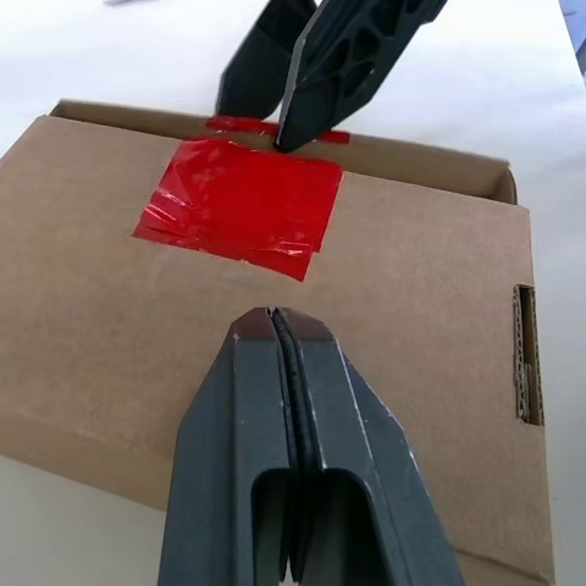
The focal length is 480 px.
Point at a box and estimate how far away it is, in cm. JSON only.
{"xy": [51, 336], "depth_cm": 10.3}
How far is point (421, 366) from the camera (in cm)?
10.0
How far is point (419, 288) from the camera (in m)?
0.110
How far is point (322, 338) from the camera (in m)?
0.074
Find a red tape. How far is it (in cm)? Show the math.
Pixel: (228, 200)
Edge pixels: (161, 180), (326, 224)
Apparent size = sqrt((326 - 161)^2 + (224 - 180)^2) = 171 px
Physical size ≈ 4.5 cm
Depth = focal length * physical size / apparent size = 480 * 4.5 / 171 = 12.6 cm
